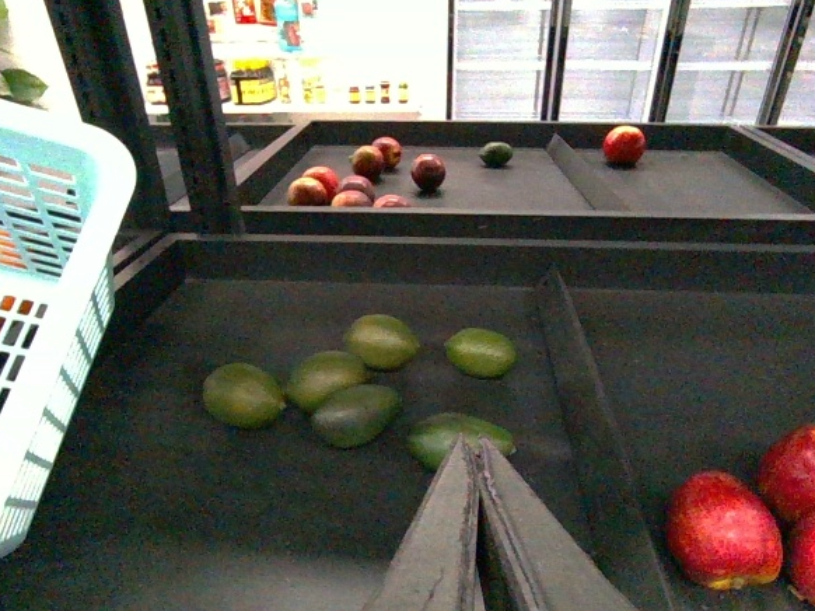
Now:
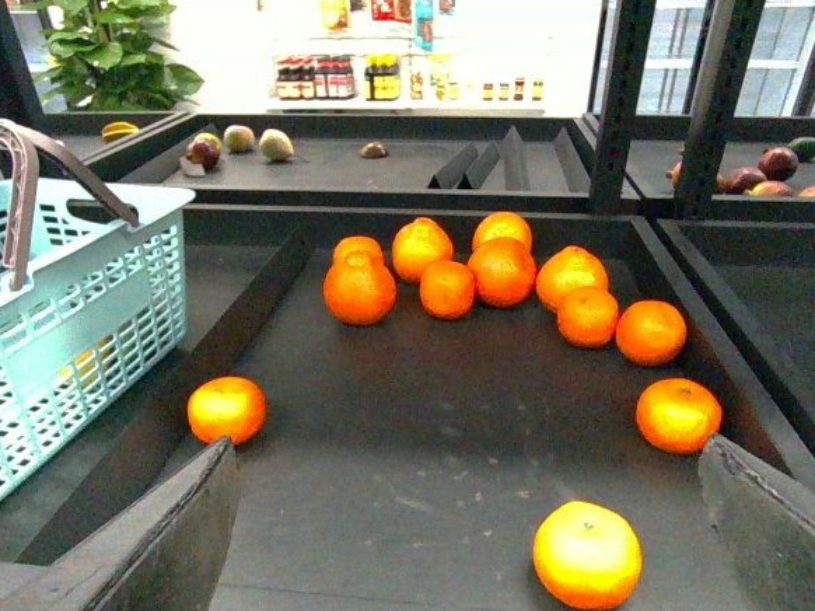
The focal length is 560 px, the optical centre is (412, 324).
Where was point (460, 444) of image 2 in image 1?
hidden
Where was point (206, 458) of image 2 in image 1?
on the gripper
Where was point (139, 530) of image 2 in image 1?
on the gripper
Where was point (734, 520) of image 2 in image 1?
on the gripper
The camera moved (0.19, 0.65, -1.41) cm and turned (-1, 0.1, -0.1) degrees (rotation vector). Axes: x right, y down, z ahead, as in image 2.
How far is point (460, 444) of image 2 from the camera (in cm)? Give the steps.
Same point in image 1: hidden, so can't triangulate
Depth ≈ 58.7 cm
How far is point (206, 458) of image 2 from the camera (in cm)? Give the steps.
Same point in image 1: it moves with the camera, so can't triangulate
Depth ≈ 9.0 cm
